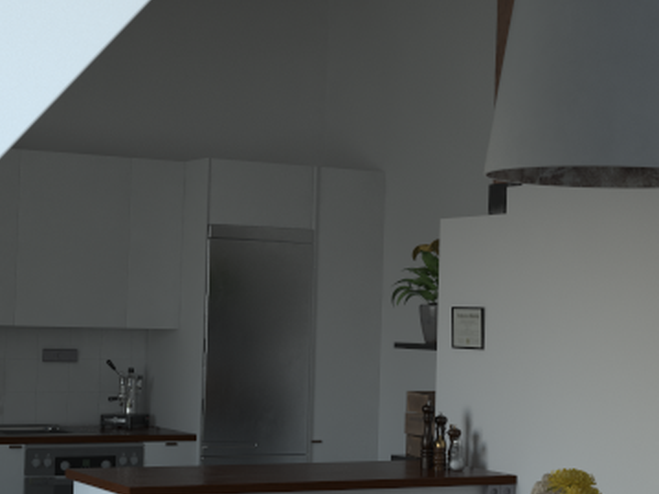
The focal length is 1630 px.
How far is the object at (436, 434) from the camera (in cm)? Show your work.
Opposite edges: (433, 402), (430, 475)
Actual span ≈ 31.3 cm
Span in the image = √((433 − 430)² + (475 − 402)²) = 73 px
Depth = focal length × actual span ÷ span in the image = 1630 × 31.3 ÷ 73 = 698.9 cm
